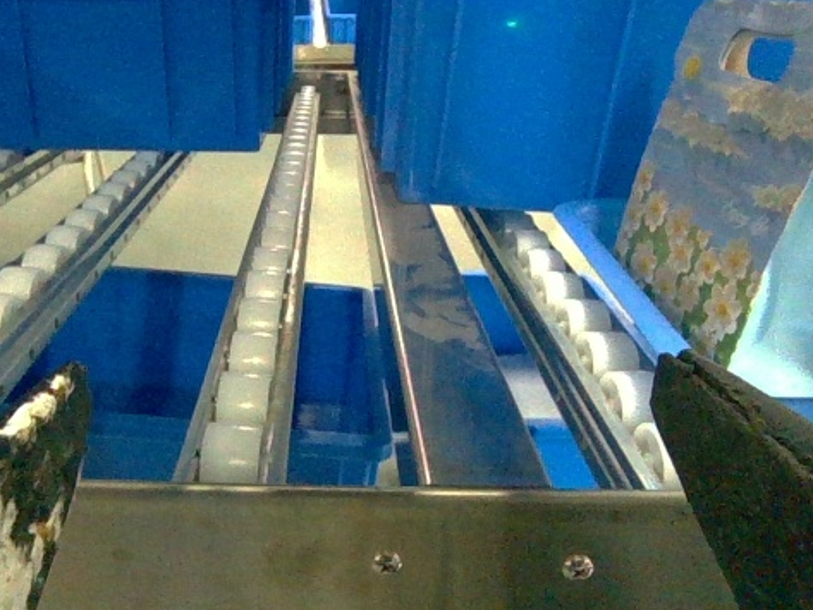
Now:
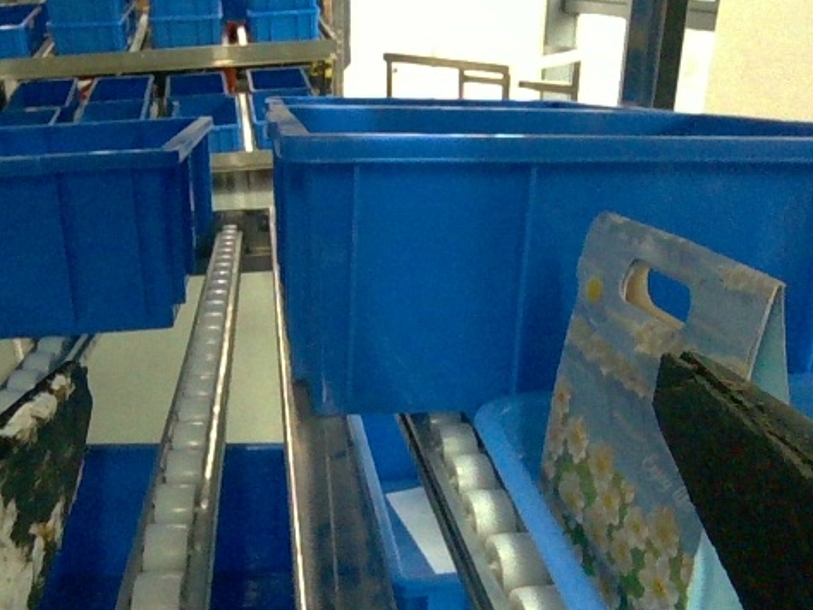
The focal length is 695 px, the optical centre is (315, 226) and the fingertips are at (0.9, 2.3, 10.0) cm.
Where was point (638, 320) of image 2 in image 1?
[735, 84]
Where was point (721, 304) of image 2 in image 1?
out of view
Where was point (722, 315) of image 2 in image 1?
out of view
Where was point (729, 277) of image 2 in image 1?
out of view
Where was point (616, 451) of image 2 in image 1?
[695, 208]
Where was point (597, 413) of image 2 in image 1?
[680, 181]
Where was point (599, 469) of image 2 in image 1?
[675, 230]
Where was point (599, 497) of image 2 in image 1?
[672, 254]
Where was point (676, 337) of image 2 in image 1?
[772, 89]
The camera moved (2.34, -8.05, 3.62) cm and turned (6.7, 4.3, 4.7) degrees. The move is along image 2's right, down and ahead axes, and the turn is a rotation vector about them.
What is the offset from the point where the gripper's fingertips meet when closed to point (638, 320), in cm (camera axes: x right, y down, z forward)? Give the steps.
Same point in image 1: (735, 84)
Lens distortion: small
Without the rotation = (735, 84) rotated by (-6.7, -4.3, -4.7) degrees = (651, 141)
Shift in y = 141 - 320 = -179 px
Pixels from centre = 141 - 226 = -85 px
Depth = (focal length · move down - pixels from centre · move ahead) / shift = (695 · (-8.05) - (-85) · 3.62) / (-179) = (-5594.75 - (-307.7)) / (-179) = -5287.05 / (-179) = 29.5 cm
Right of the camera = (x - centre x) · depth / focal length = (638 - 315) · 29.5 / 695 = 13.7 cm
Down from the camera = (y - centre y) · depth / focal length = (320 - 226) · 29.5 / 695 = 4.0 cm
From the fingertips = (right, down, depth) - fingertips = (13.7, 4.0, 29.5) - (0.9, 2.3, 10.0) = (12.8, 1.7, 19.5) cm
Would the fingertips close on that exact spot? no
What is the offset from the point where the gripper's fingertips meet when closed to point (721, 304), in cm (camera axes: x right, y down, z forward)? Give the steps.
Same point in image 1: out of view, so can't triangulate
Depth ≈ 23.9 cm
Right of the camera = (x - centre x) · depth / focal length = (721 - 315) · 23.9 / 695 = 14.0 cm
Down from the camera = (y - centre y) · depth / focal length = (304 - 226) · 23.9 / 695 = 2.7 cm
From the fingertips = (right, down, depth) - fingertips = (14.0, 2.7, 23.9) - (0.9, 2.3, 10.0) = (13.1, 0.4, 13.9) cm
Would the fingertips close on that exact spot? no
